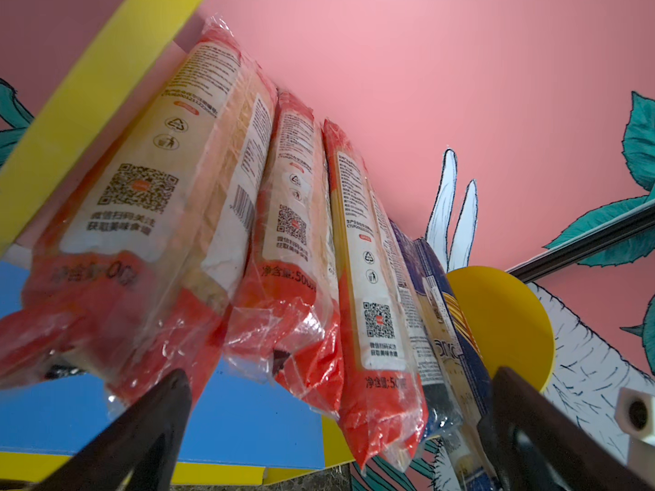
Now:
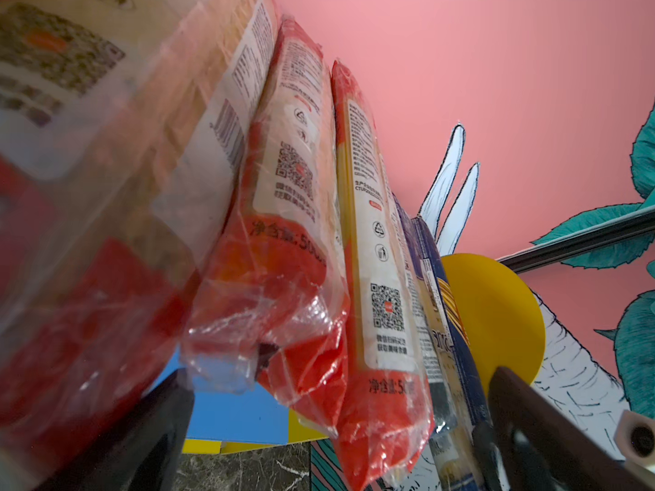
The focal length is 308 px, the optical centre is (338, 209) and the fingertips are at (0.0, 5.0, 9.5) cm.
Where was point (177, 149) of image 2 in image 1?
[212, 228]
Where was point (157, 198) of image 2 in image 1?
[204, 261]
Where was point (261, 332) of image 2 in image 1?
[274, 341]
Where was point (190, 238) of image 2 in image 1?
[224, 282]
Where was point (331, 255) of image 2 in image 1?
[322, 283]
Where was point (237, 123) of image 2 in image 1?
[248, 198]
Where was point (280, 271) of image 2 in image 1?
[282, 298]
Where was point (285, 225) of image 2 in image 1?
[284, 266]
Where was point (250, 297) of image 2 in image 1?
[264, 317]
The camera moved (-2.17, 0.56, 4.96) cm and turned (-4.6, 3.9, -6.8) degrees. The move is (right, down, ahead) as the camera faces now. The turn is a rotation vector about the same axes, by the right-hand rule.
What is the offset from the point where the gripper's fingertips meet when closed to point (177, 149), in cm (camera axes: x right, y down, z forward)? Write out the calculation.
Match in image 1: (212, 228)
Lens distortion: small, but non-square pixels can throw off triangulation
Depth by eye: about 8.6 cm
Right of the camera = (x - centre x) * depth / focal length = (177 - 338) * 8.6 / 308 = -4.5 cm
Down from the camera = (y - centre y) * depth / focal length = (149 - 209) * 8.6 / 308 = -1.7 cm
From the fingertips = (right, down, depth) - fingertips = (-4.5, -1.7, 8.6) - (0.0, 5.0, 9.5) = (-4.5, -6.7, -0.9) cm
Between the fingers? no
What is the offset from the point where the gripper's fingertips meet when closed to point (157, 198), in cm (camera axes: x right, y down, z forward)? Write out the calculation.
Match in image 1: (204, 261)
Lens distortion: small, but non-square pixels can throw off triangulation
Depth by eye: about 7.6 cm
Right of the camera = (x - centre x) * depth / focal length = (157 - 338) * 7.6 / 308 = -4.5 cm
Down from the camera = (y - centre y) * depth / focal length = (198 - 209) * 7.6 / 308 = -0.3 cm
From the fingertips = (right, down, depth) - fingertips = (-4.5, -0.3, 7.6) - (0.0, 5.0, 9.5) = (-4.5, -5.3, -1.9) cm
Between the fingers? no
